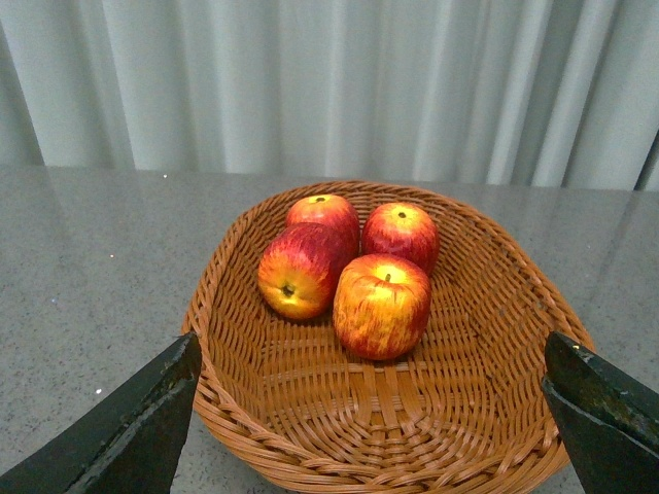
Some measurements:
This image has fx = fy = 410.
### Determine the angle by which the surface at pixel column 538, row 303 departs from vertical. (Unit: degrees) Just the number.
31

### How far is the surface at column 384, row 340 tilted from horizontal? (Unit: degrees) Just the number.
88

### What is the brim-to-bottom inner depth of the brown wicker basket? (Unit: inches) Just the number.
2.2

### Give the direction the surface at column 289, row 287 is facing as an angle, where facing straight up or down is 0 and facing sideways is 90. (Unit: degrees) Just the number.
88

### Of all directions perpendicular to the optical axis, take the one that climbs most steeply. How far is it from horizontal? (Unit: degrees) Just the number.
61

